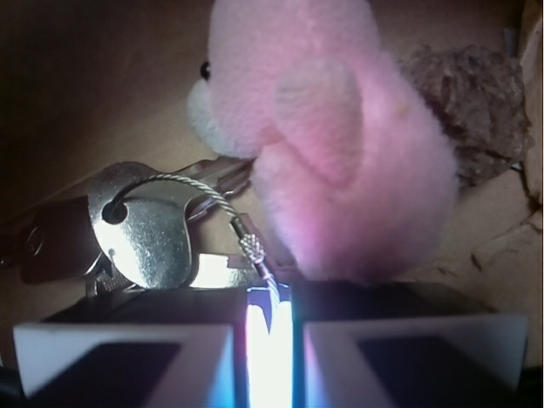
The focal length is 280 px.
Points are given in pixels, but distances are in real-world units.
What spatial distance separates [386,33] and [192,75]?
5.7 centimetres

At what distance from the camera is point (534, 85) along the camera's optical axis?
0.228 feet

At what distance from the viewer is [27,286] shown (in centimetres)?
7.5

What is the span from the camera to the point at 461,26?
75mm

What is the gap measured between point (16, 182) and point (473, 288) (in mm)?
132

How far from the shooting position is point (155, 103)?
0.261 ft

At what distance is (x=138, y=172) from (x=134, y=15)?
0.042m

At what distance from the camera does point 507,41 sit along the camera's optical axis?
73mm

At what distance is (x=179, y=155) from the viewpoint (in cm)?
7.7

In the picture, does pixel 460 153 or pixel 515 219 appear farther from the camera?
pixel 515 219

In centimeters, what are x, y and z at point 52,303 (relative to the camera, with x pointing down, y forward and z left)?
(2.6, 7.4, 5.8)

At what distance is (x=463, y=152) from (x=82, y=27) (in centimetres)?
9.3

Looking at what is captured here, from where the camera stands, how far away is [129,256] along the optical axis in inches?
2.82

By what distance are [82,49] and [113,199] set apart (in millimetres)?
42

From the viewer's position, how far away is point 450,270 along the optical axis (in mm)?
69

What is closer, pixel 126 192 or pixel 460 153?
pixel 460 153

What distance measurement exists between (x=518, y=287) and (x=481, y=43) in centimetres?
7.0

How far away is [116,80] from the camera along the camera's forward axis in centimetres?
7.8

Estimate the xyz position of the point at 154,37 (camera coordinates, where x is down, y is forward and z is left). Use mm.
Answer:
(-47, 75, 29)

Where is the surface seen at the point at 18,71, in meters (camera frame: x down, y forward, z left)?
(-0.036, 0.067, 0.064)

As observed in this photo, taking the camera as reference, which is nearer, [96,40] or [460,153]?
[460,153]
